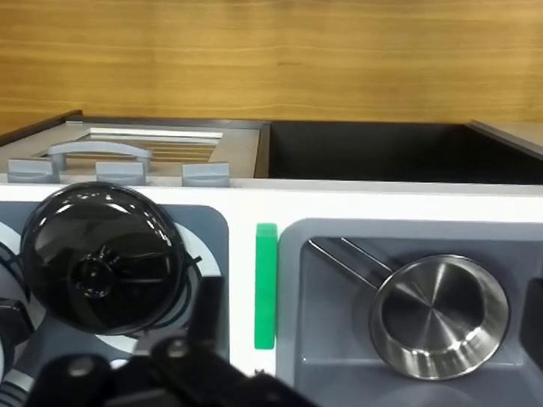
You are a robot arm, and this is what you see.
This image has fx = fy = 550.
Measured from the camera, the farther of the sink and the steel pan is the steel pan.
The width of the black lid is 4.8 inches.
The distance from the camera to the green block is 16.2 inches.
